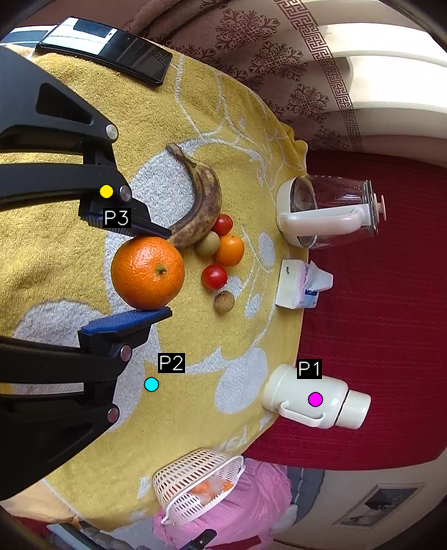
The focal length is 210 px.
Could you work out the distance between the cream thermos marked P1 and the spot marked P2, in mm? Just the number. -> 338
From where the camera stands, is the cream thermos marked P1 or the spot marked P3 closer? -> spot marked P3
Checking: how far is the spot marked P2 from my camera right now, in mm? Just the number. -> 205
